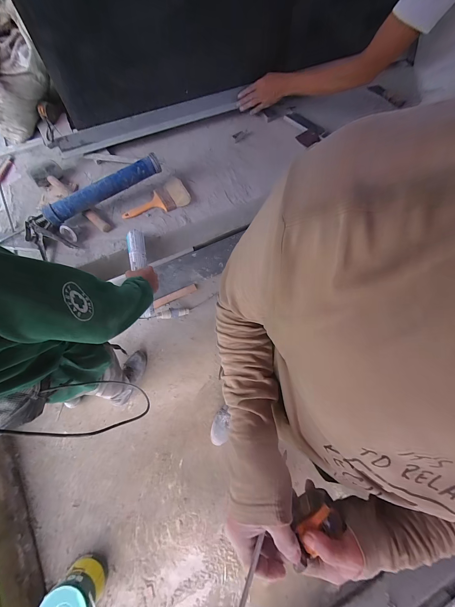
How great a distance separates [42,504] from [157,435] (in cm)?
57.7

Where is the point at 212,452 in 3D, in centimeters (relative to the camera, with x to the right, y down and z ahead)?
(-8.1, 77.3, 125.8)

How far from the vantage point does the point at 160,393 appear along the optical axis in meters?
1.296

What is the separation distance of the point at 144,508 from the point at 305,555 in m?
1.186

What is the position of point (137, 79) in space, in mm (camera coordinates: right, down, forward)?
(-303, -746, 798)

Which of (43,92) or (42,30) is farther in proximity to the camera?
(43,92)

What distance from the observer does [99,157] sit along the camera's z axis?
81.1 cm

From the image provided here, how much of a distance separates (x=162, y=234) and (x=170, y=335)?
77.3 centimetres

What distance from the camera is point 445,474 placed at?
0.681 ft

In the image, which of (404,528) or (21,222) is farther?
(21,222)

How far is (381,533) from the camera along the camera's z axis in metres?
0.296

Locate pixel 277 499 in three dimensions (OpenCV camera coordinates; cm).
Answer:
(5.4, 21.7, 27.1)

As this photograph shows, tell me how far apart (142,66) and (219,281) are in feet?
3.324

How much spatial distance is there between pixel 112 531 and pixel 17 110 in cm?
171.5

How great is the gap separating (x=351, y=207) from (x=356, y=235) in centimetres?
1.6

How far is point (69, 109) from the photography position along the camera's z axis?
70.1 centimetres

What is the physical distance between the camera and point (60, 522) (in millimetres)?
1082

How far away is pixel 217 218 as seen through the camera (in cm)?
81.6

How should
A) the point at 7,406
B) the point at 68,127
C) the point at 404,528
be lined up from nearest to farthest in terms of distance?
the point at 404,528
the point at 7,406
the point at 68,127

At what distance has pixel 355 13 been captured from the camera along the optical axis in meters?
0.861

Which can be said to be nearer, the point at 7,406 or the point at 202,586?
the point at 7,406

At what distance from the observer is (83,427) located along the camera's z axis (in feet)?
4.031

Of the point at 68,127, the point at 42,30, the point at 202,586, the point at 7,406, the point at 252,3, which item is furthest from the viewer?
the point at 202,586
